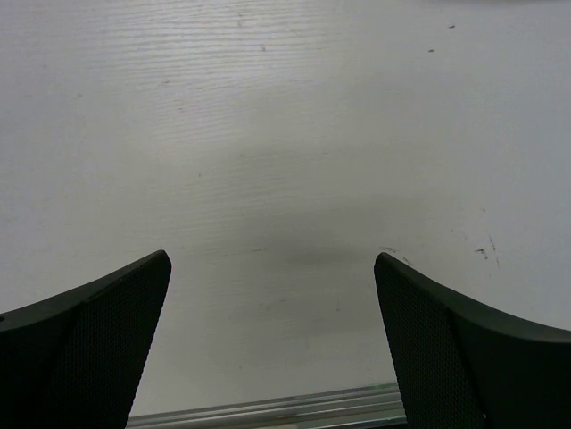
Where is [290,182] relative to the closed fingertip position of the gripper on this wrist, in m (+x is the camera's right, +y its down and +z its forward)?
(0.010, -0.047, 0.136)

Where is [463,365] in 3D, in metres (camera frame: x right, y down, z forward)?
(0.039, 0.032, 0.075)

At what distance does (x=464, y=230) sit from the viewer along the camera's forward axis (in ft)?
1.002

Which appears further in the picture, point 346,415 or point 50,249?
point 346,415

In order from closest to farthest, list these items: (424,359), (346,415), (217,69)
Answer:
(424,359) → (217,69) → (346,415)

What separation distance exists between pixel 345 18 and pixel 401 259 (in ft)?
0.657

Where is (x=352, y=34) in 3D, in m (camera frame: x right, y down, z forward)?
(0.050, -0.138, 0.259)

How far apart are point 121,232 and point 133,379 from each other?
0.650 feet

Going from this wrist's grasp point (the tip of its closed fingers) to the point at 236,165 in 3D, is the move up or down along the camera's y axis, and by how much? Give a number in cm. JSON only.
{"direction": "up", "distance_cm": 6.0}

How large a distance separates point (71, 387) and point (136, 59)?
0.793 feet

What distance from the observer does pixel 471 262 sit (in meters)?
0.314

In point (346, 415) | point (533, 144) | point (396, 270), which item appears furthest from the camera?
point (346, 415)

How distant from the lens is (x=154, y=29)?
0.822 ft

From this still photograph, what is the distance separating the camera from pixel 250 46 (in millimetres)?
257

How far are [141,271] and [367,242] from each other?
21.8 centimetres

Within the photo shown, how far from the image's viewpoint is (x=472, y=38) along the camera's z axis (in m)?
0.265

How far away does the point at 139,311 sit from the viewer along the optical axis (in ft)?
0.392

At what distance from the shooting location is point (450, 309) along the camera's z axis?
8.5 centimetres

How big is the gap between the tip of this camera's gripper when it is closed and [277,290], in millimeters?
168

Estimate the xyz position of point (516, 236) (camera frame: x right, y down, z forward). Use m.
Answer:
(0.207, 0.015, 0.310)

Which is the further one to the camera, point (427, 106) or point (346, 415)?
point (346, 415)

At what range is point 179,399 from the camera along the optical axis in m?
0.336

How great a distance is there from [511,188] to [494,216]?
28 millimetres

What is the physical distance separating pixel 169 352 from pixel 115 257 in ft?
0.333

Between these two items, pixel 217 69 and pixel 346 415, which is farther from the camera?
pixel 346 415

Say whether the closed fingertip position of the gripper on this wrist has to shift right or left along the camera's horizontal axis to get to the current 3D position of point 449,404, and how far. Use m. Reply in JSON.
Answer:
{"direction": "right", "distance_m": 0.045}

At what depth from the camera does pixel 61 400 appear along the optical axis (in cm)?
7.8
